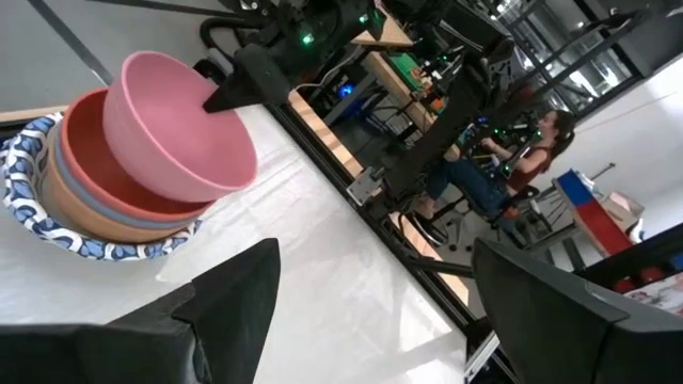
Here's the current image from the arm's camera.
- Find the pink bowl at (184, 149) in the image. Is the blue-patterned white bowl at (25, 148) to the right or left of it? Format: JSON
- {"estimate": "left"}
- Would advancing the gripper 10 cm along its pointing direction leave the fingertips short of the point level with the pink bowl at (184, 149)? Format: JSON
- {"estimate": true}
